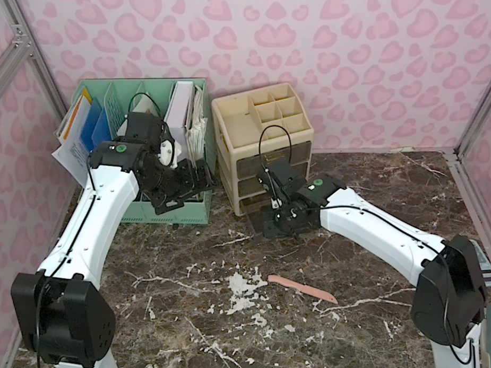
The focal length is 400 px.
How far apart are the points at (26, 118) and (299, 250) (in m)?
0.762
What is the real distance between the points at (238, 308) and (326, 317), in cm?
20.1
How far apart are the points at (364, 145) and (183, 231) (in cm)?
62.9
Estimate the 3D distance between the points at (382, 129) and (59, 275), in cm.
101.6
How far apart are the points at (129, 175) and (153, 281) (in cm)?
46.9
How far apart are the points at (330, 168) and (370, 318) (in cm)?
46.5
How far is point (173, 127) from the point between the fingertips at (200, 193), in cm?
20.0
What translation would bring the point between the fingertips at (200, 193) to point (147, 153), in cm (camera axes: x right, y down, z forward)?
-5.2, -6.6, -22.9
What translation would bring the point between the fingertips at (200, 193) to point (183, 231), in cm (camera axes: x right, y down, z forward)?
-7.1, 10.6, 21.0
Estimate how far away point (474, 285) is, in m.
0.530
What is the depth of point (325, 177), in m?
0.662
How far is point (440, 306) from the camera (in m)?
0.497
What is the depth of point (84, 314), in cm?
45.5
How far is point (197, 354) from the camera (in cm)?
85.6
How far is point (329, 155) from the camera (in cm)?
124.2
